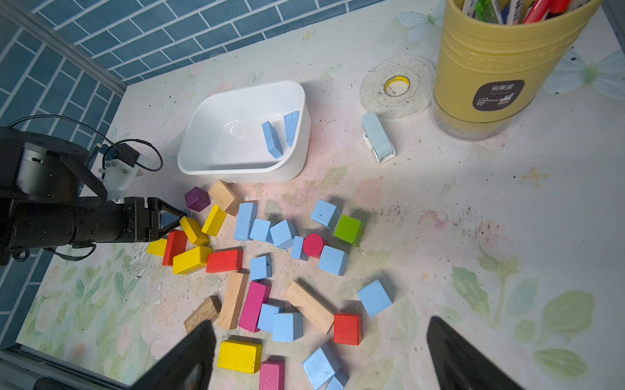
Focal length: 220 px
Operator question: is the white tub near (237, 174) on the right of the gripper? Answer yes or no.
no
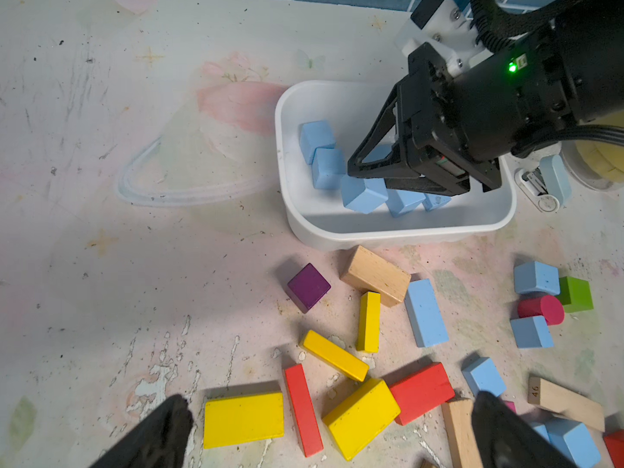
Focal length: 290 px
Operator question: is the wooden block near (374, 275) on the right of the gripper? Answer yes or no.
yes
